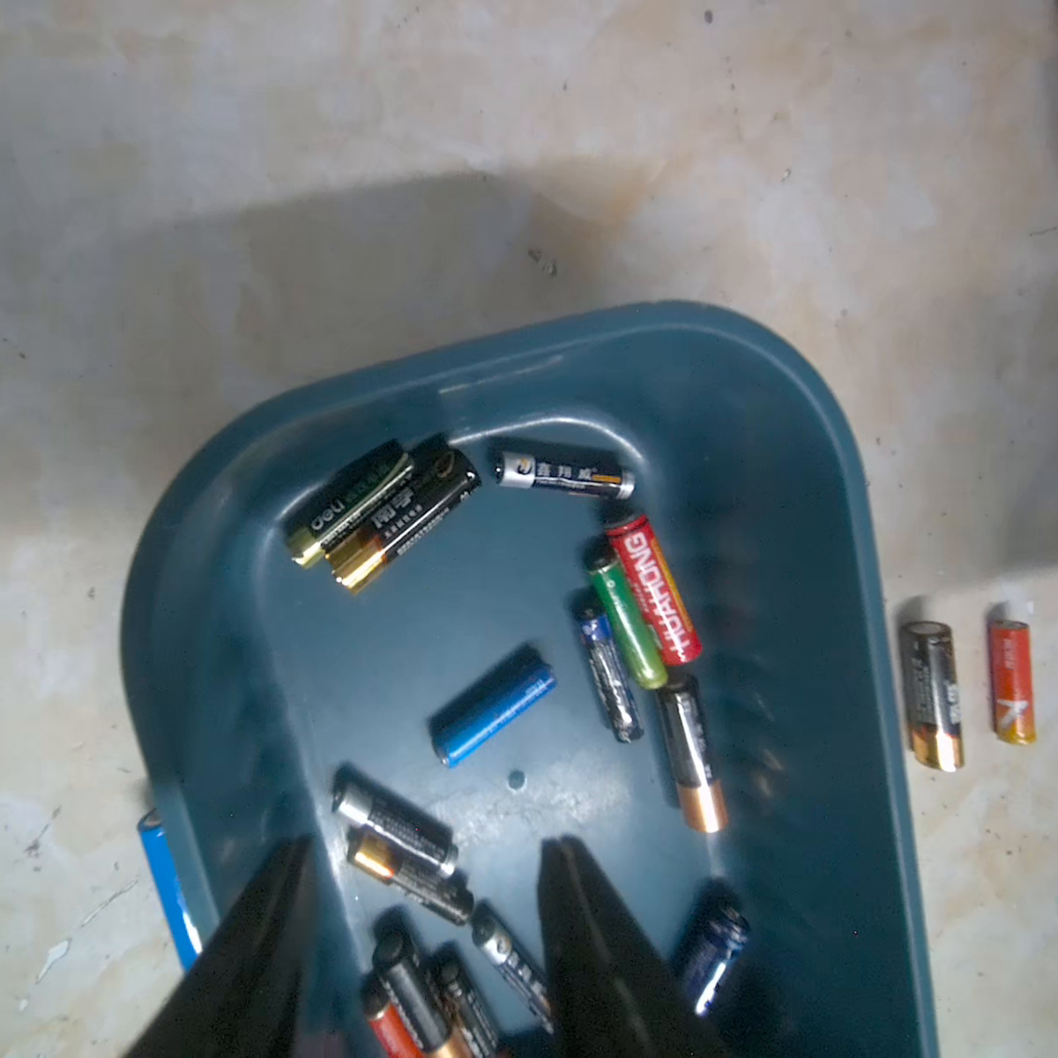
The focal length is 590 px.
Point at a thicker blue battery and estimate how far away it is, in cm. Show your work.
Location: (507, 703)
Edge pixels: (437, 755), (549, 666)
Apparent size = √((549 − 437)² + (755 − 666)²) = 143 px
Real size ≈ 4.3 cm
Depth = focal length × real size ÷ apparent size = 590 × 4.3 ÷ 143 = 17.7 cm
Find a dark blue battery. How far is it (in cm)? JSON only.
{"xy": [719, 935], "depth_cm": 20.2}
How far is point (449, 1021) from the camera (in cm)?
18.8
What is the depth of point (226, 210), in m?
0.168
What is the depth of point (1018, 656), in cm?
21.6
